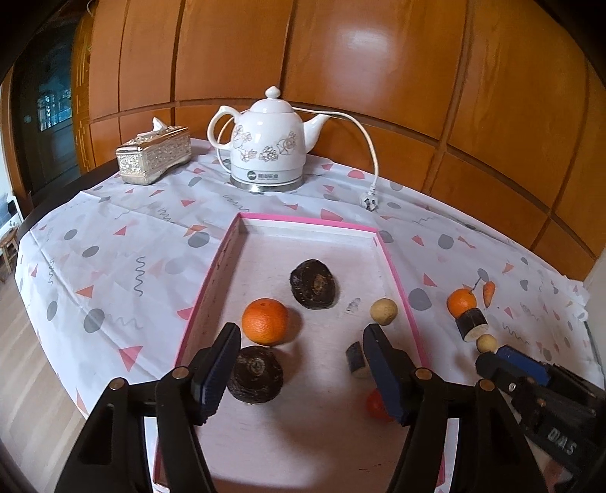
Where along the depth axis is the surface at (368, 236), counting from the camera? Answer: 30.2 cm
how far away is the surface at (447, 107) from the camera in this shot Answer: 33.5 cm
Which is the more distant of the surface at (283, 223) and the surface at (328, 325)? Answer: the surface at (283, 223)
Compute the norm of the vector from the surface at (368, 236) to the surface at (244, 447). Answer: 27.8 cm
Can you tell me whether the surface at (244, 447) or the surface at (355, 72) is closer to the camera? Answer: the surface at (244, 447)
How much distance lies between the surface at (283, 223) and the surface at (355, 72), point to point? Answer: 39.0 cm
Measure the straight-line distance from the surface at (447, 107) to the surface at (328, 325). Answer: 49.9 cm
